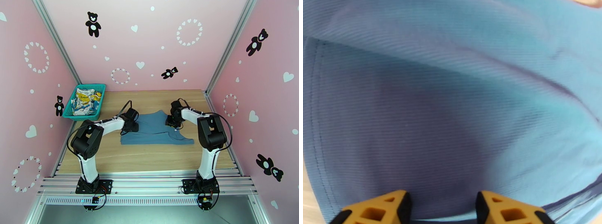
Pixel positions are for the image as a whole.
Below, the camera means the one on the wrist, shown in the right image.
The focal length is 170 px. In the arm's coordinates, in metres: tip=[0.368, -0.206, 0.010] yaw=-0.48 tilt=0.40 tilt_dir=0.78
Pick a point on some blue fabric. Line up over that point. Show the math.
Blue fabric: at (438, 108)
Going straight down, the gripper lands at: (443, 195)
Offset right in the picture ≈ -0.004 m
Offset up in the picture ≈ 0.051 m
Picture right, in the arm's axes = (cos(yaw), sin(yaw)) = (cos(-0.48), sin(-0.48)) = (0.887, -0.462)
Picture up, in the arm's axes = (-sin(yaw), cos(yaw)) = (0.462, 0.887)
Move = offset right × picture right + offset up × picture up = -0.004 × (0.887, -0.462) + 0.051 × (0.462, 0.887) = (0.020, 0.047) m
Goal = tip + move = (0.368, -0.206) + (0.020, 0.047) = (0.388, -0.159) m
Length of the move = √(0.020² + 0.047²) = 0.051 m
Lined up to begin with (within 0.02 m)? 0.051 ≥ 0.02, so no
